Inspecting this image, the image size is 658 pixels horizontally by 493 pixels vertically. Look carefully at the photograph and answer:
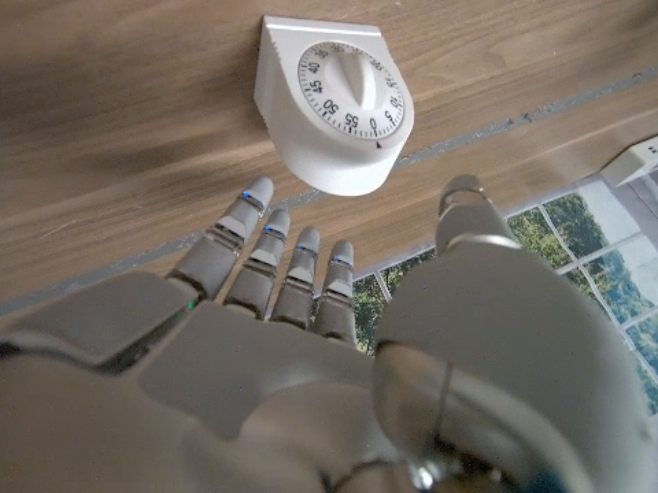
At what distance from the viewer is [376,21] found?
199 millimetres

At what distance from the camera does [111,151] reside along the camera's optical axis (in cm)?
18.4

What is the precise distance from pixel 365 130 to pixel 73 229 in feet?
0.716

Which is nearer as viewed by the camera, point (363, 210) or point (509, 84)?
point (509, 84)

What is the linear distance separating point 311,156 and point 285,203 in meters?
0.147

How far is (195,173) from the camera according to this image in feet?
0.736

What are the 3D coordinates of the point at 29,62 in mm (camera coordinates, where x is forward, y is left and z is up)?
(135, 137, 78)

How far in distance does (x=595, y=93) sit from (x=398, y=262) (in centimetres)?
33.7

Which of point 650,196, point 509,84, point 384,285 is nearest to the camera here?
point 509,84

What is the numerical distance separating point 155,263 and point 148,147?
0.129m

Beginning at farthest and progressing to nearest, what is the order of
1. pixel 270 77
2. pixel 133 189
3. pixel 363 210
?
pixel 363 210, pixel 133 189, pixel 270 77

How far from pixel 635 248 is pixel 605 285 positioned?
118mm

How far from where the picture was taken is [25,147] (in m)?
0.160

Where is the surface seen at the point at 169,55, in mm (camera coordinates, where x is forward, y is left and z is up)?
(159, 84, 93)

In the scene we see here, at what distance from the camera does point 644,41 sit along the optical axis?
14.31 inches

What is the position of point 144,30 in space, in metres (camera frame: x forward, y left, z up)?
(0.146, 0.090, 0.097)

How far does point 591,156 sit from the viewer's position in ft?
1.991

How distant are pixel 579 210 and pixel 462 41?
1.980ft

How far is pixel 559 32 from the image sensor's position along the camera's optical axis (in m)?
0.286

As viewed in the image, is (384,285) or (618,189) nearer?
(384,285)

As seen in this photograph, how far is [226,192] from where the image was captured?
0.254 m

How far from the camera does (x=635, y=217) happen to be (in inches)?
26.78

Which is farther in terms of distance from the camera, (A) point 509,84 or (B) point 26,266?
(A) point 509,84
